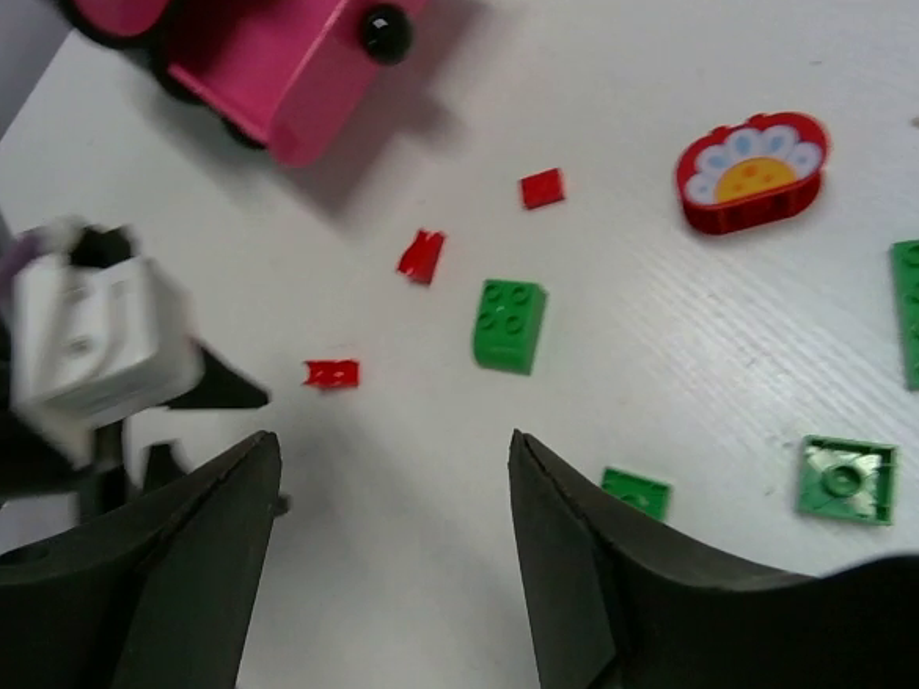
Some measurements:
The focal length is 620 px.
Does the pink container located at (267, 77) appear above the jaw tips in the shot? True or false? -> True.
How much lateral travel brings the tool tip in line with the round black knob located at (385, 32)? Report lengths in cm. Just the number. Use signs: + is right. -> -1.4
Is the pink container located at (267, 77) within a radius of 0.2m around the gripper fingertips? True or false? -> False.
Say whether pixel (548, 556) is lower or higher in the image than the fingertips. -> Lower.
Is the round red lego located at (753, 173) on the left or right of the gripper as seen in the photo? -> right
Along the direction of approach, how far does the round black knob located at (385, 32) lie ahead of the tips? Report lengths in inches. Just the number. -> 10.5
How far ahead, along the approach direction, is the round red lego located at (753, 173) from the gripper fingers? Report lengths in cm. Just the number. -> 16.5
